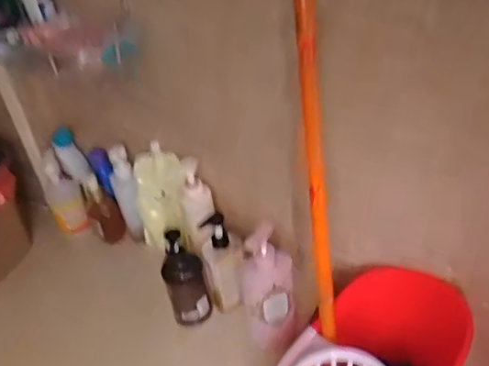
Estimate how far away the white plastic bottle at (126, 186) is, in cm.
111.6
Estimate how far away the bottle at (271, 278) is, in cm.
88.6
